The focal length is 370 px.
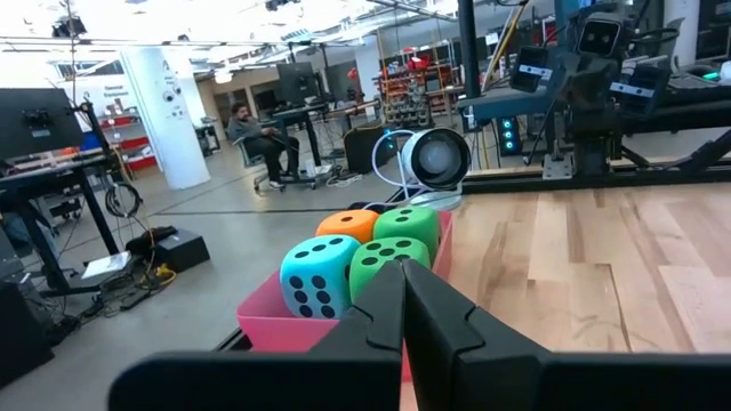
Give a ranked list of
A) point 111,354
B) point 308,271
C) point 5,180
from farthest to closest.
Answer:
point 5,180 > point 111,354 > point 308,271

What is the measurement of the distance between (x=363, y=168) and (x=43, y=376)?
3.498 m

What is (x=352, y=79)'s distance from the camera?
552.3cm

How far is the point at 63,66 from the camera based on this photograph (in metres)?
4.860

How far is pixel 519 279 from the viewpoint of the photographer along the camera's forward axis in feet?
1.432

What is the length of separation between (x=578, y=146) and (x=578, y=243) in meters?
0.252

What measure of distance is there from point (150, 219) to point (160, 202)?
71.8cm

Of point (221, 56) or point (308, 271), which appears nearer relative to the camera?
point (308, 271)

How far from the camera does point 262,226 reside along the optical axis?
3647 millimetres

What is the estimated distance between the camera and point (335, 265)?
39.9cm

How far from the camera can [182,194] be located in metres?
5.386

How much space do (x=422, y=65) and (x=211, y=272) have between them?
400.0cm

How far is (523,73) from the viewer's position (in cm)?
54.3

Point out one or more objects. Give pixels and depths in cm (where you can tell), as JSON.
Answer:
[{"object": "green die", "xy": [368, 265]}, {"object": "teal die", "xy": [320, 275], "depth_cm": 40.0}, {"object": "orange die", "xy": [351, 224], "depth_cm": 48.7}]

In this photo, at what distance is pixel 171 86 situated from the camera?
5124 millimetres

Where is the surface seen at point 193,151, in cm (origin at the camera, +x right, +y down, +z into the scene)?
(-259.6, -86.0, 546.2)

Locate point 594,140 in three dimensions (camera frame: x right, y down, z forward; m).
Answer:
(0.394, -0.119, 0.641)

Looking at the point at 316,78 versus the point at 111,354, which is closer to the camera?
the point at 111,354
